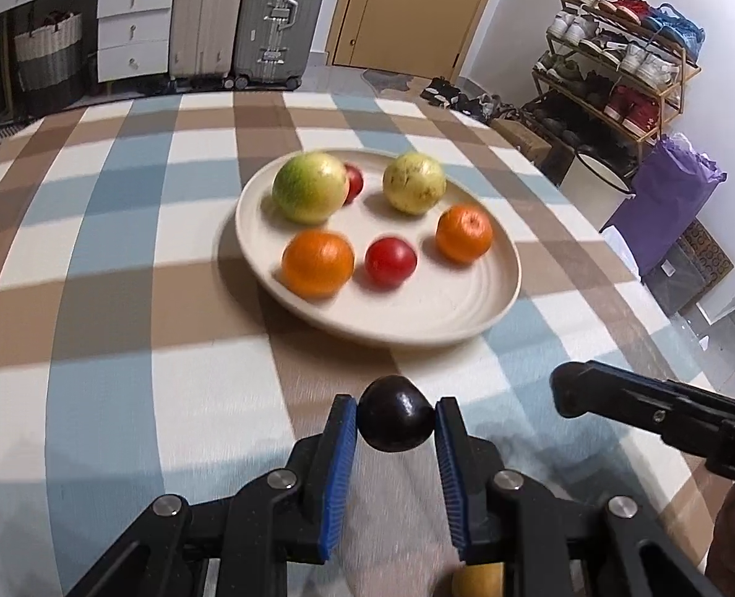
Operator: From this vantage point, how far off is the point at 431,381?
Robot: 20.2 centimetres
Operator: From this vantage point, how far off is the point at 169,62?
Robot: 122.1 centimetres
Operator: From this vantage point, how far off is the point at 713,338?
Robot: 108.4 centimetres
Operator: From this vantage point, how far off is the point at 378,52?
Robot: 193.0 centimetres
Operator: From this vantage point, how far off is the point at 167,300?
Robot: 19.5 centimetres
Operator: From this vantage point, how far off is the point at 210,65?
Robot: 131.7 centimetres
